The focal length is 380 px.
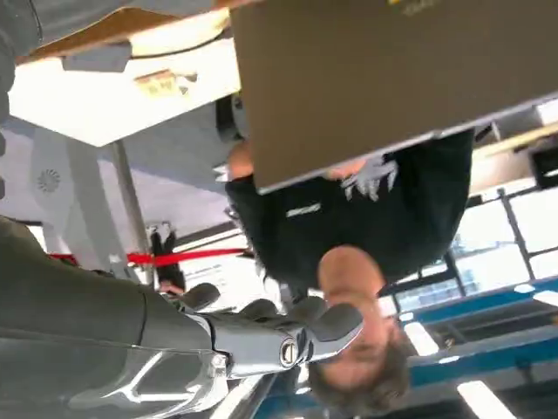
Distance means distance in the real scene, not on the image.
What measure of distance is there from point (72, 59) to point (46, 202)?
1184 millimetres

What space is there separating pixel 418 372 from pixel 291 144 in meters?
4.369

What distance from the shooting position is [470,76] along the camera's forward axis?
26.2cm

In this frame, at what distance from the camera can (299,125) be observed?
294 millimetres

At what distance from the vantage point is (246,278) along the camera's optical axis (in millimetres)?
6835

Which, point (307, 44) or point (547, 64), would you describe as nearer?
point (547, 64)

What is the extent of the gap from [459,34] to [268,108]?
14.9cm

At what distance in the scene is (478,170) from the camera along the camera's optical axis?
2.710 m

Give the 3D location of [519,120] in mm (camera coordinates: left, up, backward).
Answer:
(-1518, 561, -2453)

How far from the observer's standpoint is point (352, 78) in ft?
0.968

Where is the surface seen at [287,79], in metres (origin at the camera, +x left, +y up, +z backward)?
(-0.007, 0.108, -0.317)

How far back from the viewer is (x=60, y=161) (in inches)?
54.51

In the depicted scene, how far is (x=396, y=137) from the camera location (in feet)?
0.862

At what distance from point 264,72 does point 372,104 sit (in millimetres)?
103

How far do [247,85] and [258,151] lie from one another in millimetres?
72

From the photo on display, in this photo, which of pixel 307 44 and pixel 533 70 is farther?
pixel 307 44

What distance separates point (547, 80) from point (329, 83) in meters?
0.142

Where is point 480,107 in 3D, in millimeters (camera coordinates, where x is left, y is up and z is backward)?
(-131, 66, -251)

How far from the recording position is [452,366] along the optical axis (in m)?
3.965

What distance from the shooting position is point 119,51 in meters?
0.422
